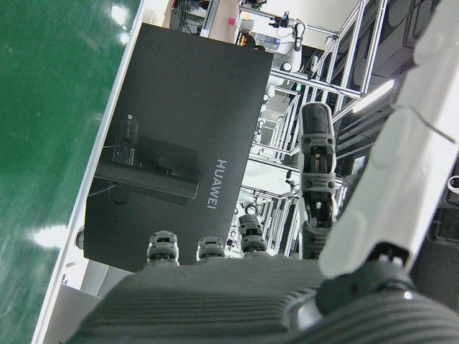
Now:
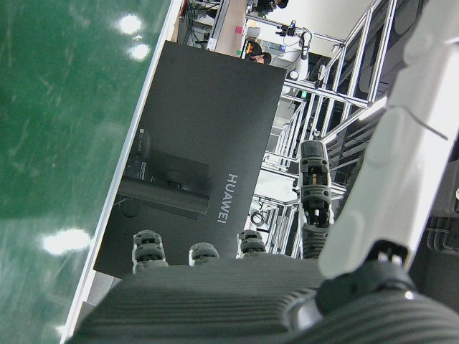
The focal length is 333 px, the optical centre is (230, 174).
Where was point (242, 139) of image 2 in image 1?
[231, 124]
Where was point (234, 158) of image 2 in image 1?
[222, 144]
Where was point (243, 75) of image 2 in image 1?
[230, 59]
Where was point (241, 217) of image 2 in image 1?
[230, 203]
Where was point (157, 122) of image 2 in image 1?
[145, 108]
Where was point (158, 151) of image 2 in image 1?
[147, 137]
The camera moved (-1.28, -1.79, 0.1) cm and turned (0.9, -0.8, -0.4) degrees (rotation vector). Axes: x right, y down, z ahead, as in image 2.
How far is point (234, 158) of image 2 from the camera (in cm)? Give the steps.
Same point in image 1: (222, 144)
Lens distortion: small
Corrected for the turn = (222, 144) rotated by (-0.9, 0.8, 0.4) degrees = (227, 149)
Disparity in y = 149 - 158 = -9 px, too small to triangulate
Depth: about 64.4 cm
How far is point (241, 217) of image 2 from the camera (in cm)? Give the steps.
Same point in image 1: (230, 203)
Lens distortion: small
Corrected for the turn = (230, 203) rotated by (-0.9, 0.8, 0.4) degrees = (234, 208)
Disparity in y = 208 - 217 = -9 px, too small to triangulate
Depth: about 67.2 cm
